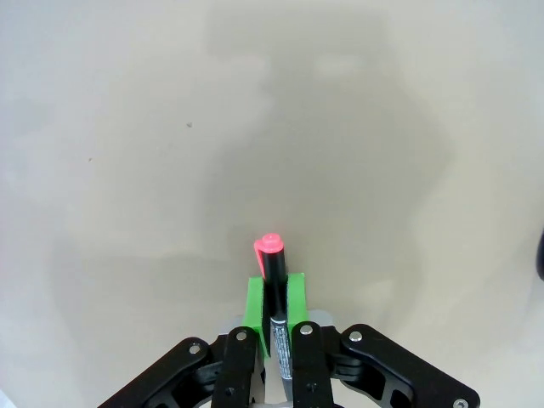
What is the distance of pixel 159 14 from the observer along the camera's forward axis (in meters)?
0.114

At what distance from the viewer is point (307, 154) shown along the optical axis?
0.138 metres

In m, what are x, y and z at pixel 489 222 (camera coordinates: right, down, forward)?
(0.124, 0.007, 0.147)

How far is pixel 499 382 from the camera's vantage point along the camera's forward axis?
20.8 centimetres

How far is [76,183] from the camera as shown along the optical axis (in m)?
0.145

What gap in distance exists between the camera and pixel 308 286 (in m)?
0.164

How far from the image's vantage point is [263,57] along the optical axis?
12.2cm

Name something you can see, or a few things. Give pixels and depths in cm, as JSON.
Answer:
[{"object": "pen", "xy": [274, 289], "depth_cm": 13.9}]

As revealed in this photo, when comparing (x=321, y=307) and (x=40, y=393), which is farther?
(x=40, y=393)

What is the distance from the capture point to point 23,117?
131mm

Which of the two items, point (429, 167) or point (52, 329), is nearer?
point (429, 167)

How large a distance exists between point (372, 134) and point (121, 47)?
0.412ft

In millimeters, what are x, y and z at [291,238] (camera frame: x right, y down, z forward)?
(9, 14, 153)

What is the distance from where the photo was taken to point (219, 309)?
0.172 metres

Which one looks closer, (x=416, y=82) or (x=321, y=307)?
(x=416, y=82)

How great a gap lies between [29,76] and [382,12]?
7.35 inches

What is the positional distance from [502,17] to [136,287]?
0.258 meters

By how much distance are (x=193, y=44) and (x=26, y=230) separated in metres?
0.159
